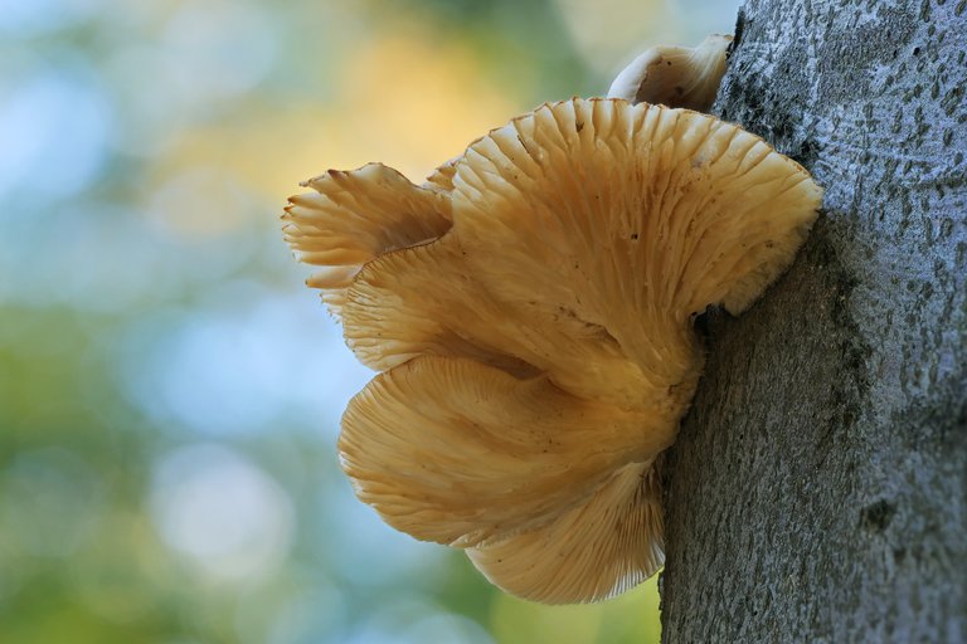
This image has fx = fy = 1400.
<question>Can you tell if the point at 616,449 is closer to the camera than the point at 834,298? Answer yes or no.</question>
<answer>no</answer>
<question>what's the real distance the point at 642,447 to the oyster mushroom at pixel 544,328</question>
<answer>around 48 millimeters</answer>
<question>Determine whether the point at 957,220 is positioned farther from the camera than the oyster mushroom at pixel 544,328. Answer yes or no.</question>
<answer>no</answer>
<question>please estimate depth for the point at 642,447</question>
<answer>around 411 millimeters</answer>
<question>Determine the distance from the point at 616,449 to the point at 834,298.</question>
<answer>around 85 millimeters</answer>
